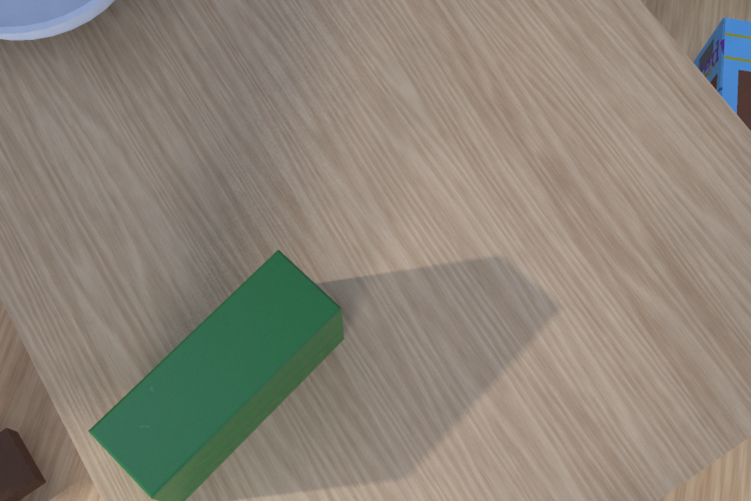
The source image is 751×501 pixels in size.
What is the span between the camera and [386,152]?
0.340 metres

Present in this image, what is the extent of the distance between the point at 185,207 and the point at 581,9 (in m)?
0.180

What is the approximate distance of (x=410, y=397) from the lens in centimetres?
30.9

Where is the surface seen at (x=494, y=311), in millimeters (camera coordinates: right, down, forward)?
(43, 22, 319)

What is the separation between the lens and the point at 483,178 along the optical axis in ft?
1.105

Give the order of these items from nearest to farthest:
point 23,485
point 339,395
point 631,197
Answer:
1. point 339,395
2. point 631,197
3. point 23,485

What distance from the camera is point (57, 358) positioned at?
0.311 metres

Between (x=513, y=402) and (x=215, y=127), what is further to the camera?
(x=215, y=127)

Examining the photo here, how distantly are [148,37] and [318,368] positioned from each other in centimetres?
15.2

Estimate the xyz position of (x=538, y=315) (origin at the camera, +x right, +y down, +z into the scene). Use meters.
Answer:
(0.059, 0.023, 0.319)

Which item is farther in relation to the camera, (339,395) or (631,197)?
(631,197)

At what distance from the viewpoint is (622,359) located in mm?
314

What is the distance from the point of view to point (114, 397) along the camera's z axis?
307mm

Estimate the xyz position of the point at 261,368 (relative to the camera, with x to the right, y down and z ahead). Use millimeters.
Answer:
(-35, 36, 268)

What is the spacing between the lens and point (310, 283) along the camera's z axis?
0.908ft

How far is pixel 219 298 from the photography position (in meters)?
0.319

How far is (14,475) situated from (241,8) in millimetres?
311

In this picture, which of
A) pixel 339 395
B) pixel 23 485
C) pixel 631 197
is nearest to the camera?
pixel 339 395

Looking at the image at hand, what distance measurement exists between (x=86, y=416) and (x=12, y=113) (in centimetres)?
12.4

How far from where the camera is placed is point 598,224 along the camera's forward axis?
0.331 metres

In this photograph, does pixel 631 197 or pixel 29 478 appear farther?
pixel 29 478

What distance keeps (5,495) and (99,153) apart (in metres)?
0.264

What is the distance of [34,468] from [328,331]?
313 mm
